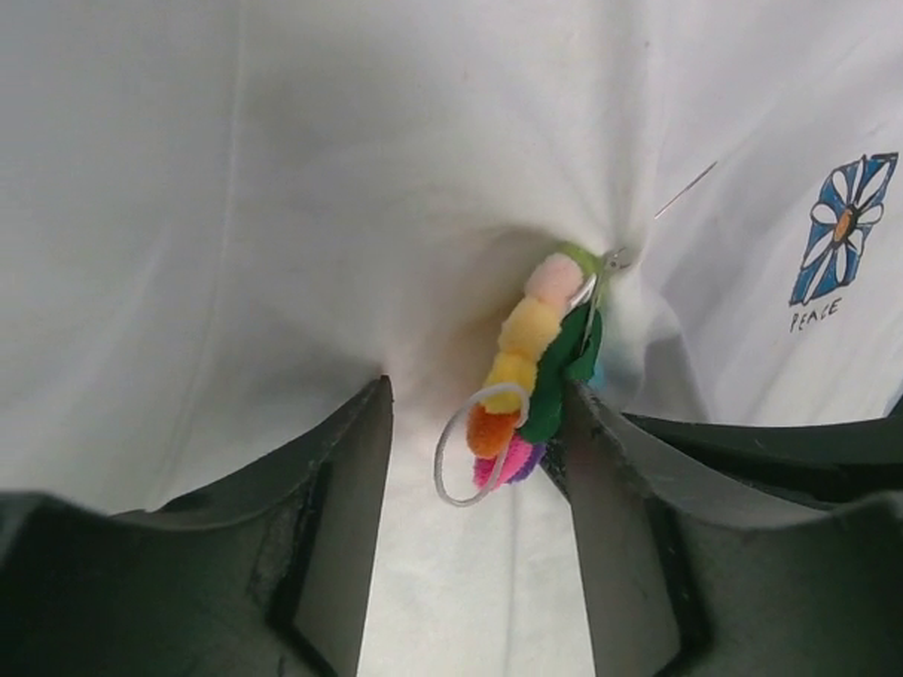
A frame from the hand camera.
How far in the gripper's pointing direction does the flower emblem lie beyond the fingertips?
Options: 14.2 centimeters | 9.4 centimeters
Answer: 14.2 centimeters
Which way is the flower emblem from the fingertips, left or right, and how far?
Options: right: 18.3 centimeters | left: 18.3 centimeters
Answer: right: 18.3 centimeters
